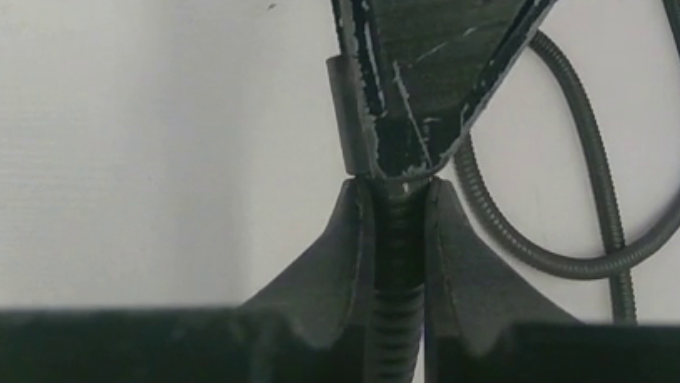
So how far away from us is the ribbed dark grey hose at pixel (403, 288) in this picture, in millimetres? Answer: about 132 millimetres
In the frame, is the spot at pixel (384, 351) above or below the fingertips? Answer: below
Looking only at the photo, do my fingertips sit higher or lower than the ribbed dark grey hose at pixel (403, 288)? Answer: higher
